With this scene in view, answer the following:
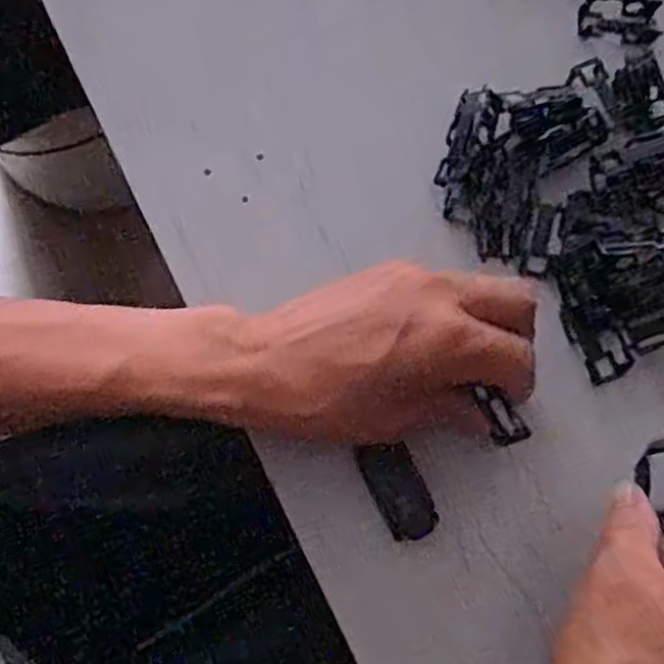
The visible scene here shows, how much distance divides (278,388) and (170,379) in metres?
0.043

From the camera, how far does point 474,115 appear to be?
360 mm

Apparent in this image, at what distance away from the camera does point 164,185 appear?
0.562m

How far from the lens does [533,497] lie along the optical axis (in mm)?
337

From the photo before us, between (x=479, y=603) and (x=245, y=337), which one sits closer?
(x=245, y=337)

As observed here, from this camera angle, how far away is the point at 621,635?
255 millimetres

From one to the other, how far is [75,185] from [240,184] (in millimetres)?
398

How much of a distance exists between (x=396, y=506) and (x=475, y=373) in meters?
0.076

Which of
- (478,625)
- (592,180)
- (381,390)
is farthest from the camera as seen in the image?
(592,180)

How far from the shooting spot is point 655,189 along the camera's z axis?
0.365 metres

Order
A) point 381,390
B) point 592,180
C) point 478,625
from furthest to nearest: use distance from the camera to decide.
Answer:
point 592,180
point 478,625
point 381,390

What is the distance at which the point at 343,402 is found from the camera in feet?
0.928

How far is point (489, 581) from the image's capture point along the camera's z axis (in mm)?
324

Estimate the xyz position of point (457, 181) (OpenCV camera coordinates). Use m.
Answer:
(0.060, -0.072, 0.361)

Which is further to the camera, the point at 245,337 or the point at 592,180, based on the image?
the point at 592,180

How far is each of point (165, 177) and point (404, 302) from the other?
0.342 m

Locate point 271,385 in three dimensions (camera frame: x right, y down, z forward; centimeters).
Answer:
(-2.3, 2.0, 28.3)

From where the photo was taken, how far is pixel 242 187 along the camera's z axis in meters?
0.568

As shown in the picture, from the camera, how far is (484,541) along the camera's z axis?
1.071 ft

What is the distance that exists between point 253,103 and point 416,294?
32.4 centimetres

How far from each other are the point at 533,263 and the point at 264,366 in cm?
15.3

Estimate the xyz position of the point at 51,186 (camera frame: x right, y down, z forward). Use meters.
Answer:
(-0.334, -0.174, 0.877)

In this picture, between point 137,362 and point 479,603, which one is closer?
point 137,362
